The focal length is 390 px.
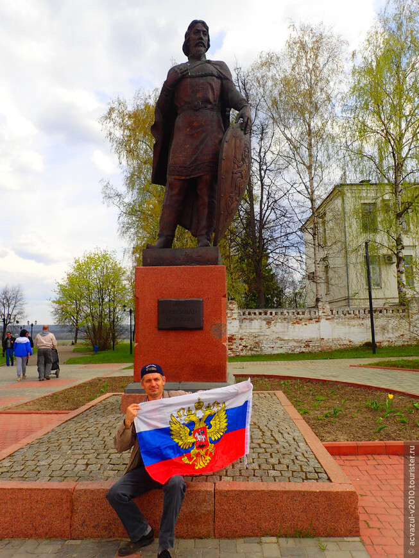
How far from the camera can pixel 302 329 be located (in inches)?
714

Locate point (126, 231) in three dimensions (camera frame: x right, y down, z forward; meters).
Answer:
(-4.17, -2.36, 19.61)

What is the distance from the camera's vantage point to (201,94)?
15.8 feet

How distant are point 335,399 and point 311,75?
1755cm

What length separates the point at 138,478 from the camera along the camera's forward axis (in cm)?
254

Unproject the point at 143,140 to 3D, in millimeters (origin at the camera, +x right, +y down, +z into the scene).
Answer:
(-3300, -6936, 19594)

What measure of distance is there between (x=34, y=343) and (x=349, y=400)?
39.3 m

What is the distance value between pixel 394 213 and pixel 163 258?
17148mm

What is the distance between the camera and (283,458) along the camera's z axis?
10.7 feet

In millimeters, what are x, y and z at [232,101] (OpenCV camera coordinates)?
(289, -2231, 4918)

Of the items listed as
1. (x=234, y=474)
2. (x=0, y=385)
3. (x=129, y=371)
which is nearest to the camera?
(x=234, y=474)

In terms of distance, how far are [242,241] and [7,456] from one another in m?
17.8

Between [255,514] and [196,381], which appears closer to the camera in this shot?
[255,514]

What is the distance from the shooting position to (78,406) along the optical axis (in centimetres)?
677

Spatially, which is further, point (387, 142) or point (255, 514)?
point (387, 142)

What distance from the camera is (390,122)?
58.7 ft

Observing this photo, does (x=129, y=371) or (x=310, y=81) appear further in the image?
(x=310, y=81)

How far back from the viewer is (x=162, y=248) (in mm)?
4797

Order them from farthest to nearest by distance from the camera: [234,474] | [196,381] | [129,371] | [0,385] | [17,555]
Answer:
1. [129,371]
2. [0,385]
3. [196,381]
4. [234,474]
5. [17,555]

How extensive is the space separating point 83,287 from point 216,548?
34473 mm

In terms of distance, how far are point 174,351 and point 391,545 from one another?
2.54 m

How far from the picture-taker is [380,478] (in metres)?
3.56

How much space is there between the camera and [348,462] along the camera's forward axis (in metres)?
3.99
